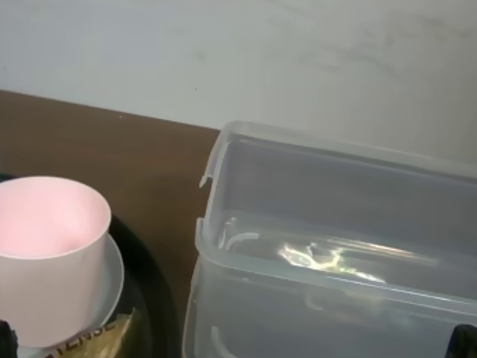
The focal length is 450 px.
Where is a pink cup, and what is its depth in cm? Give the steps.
Position in the image: (36, 219)
Opposite edges: (36, 177), (36, 346)
Apparent size = 346 − 177 = 169 px
Actual size ≈ 9.9 cm
Distance = focal length × actual size ÷ apparent size = 450 × 9.9 ÷ 169 = 26.4 cm
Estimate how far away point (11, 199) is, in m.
0.267
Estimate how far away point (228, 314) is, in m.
0.254
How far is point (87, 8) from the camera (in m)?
0.572
